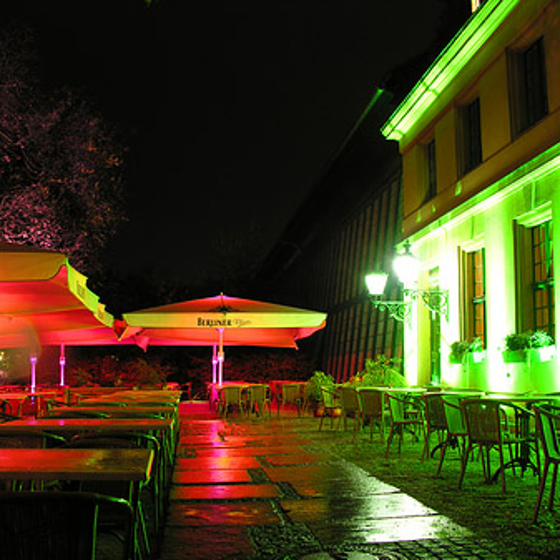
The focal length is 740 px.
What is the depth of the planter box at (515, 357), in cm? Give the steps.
Opposite edges: (502, 356), (526, 356)
Real size ≈ 32.6 cm
Apparent size = 526 − 502 = 24 px
Distance from the camera = focal length × real size / apparent size = 740 × 32.6 / 24 = 1005.2 cm
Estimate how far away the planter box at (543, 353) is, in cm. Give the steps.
Opposite edges: (528, 356), (555, 352)
Real size ≈ 34.8 cm
Apparent size = √((555 − 528)² + (356 − 352)²) = 27 px
Distance from the camera = focal length × real size / apparent size = 740 × 34.8 / 27 = 953.8 cm
